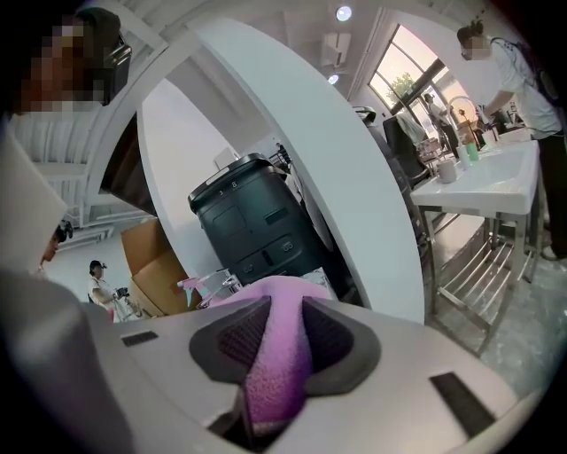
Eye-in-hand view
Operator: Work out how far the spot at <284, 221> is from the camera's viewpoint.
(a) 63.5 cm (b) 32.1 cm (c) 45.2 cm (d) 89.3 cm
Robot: a
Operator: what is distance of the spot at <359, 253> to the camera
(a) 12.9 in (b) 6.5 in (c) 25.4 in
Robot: a
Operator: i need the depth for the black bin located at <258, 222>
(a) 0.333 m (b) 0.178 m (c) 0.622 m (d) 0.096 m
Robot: c
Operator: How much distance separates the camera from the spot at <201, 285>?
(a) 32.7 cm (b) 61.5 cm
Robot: a
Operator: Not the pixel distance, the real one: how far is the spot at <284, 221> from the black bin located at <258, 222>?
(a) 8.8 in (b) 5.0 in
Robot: b
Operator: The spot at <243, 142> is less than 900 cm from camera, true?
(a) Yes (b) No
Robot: a
